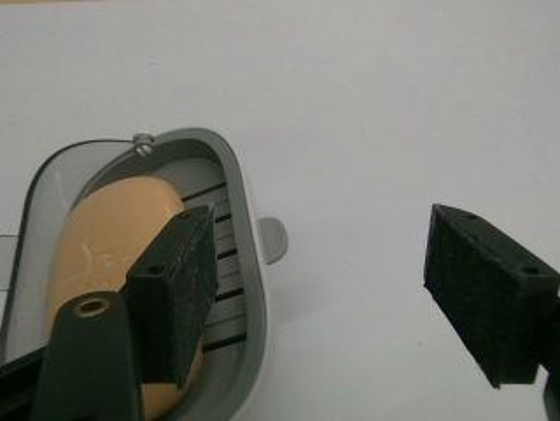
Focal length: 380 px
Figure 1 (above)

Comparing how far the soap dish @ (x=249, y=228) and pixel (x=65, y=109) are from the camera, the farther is pixel (x=65, y=109).
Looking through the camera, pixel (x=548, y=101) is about 32.6 centimetres away.
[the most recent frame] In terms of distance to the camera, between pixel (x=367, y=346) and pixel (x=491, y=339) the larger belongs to pixel (x=367, y=346).
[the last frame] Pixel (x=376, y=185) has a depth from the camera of 24.3 centimetres.
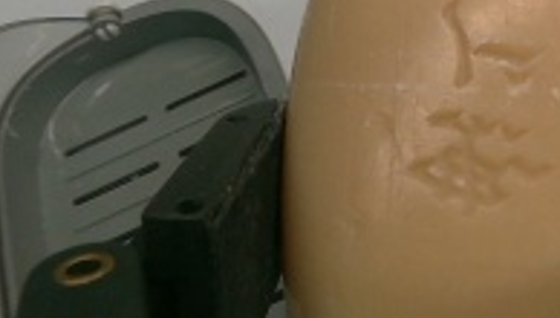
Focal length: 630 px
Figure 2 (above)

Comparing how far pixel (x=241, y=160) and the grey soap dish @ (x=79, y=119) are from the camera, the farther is the grey soap dish @ (x=79, y=119).
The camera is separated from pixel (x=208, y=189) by 7.5 centimetres.
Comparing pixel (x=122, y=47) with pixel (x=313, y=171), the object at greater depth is pixel (x=122, y=47).
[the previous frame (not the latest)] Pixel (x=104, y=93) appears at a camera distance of 25.3 centimetres.
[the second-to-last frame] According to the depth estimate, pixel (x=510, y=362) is 7.0 centimetres from the camera.
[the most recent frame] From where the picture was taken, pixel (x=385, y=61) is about 8.0 centimetres away.
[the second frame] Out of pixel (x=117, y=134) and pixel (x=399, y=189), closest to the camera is pixel (x=399, y=189).
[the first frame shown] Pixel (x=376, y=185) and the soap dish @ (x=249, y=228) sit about 11.7 centimetres from each other.
